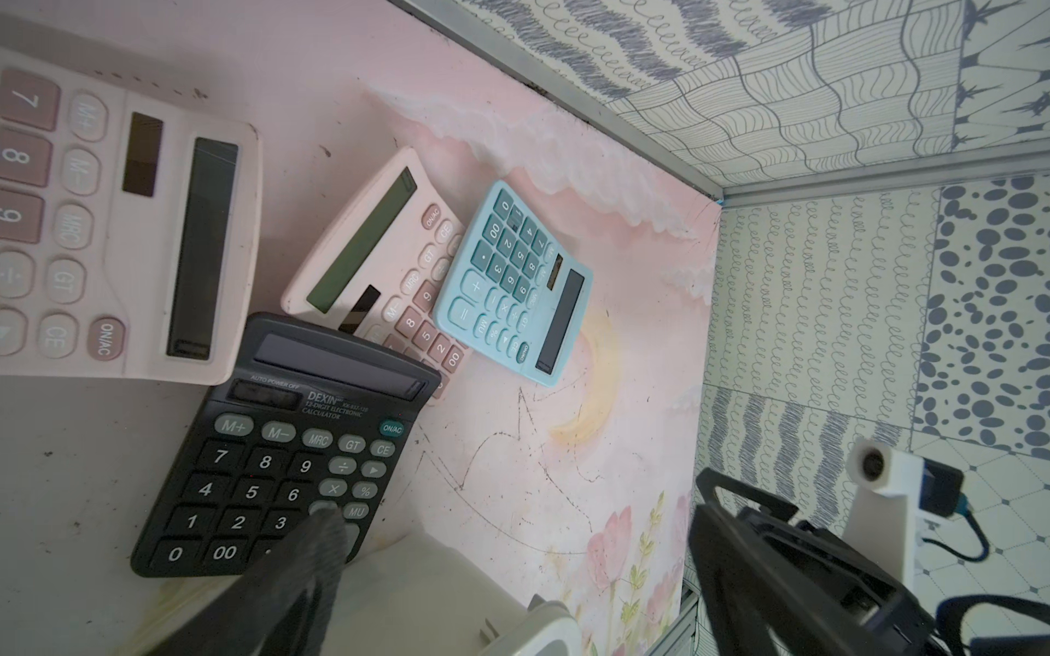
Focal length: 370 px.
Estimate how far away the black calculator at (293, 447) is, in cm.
20.1
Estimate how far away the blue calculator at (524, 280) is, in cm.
31.1
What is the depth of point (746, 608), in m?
0.080
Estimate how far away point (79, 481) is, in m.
0.177
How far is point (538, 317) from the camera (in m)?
0.335
